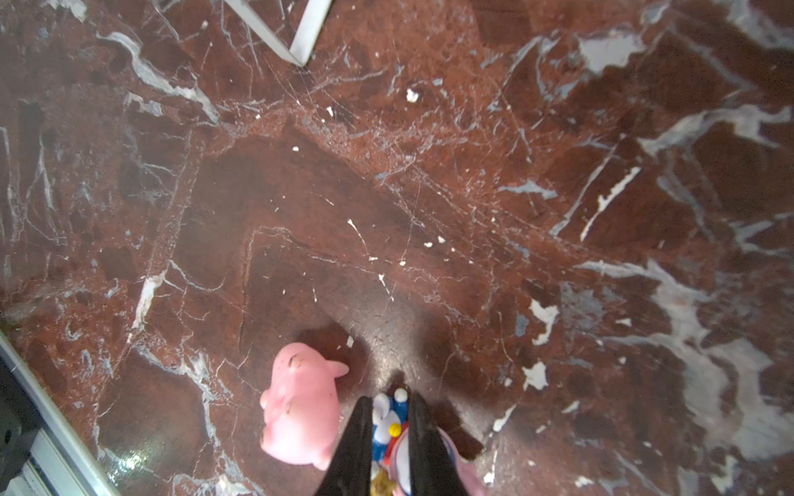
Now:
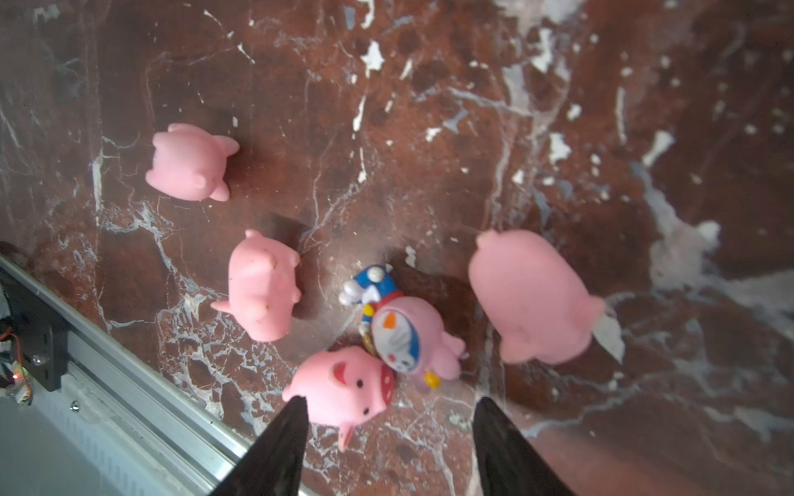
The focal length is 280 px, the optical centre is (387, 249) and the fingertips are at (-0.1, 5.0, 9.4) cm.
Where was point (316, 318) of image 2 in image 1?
out of view
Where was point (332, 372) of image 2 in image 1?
out of view
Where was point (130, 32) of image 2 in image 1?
[246, 184]
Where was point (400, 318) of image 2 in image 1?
out of view
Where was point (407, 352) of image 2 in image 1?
out of view
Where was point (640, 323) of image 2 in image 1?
out of view
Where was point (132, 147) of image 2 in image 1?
[208, 292]
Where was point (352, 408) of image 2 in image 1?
out of view
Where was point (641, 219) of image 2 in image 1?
out of view
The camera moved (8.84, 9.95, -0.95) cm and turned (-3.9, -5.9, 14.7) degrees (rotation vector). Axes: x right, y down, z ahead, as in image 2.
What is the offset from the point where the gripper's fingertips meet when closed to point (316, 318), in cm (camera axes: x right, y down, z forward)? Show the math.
Same point in image 1: out of view, so can't triangulate
Depth ≈ 14.9 cm
Right of the camera ≈ -3.7 cm
Down from the camera ≈ 3.4 cm
Offset = (right, down, depth) − fingertips = (-3.7, 3.4, 14.9) − (-0.1, 5.0, 9.4) = (-3.6, -1.6, 5.5) cm
If I closed now, would that point be between the fingertips? no
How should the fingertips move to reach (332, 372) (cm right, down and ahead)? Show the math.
Same point in image 1: out of view, so can't triangulate
Depth ≈ 12.0 cm
Right of the camera ≈ -2.3 cm
Down from the camera ≈ 4.9 cm
Offset = (right, down, depth) − fingertips = (-2.3, 4.9, 12.0) − (-0.1, 5.0, 9.4) = (-2.2, -0.1, 2.6) cm
If I closed now, would that point be between the fingertips? no
